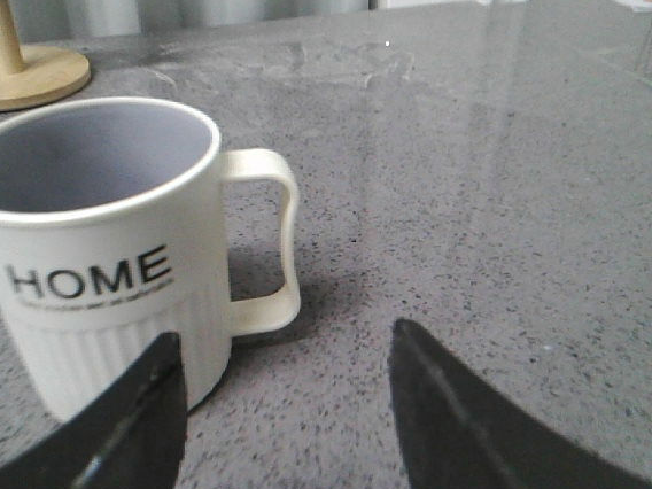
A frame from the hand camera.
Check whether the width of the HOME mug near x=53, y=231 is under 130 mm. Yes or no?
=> Yes.
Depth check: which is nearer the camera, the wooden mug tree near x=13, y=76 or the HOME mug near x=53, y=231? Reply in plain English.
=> Pretty sure it's the HOME mug.
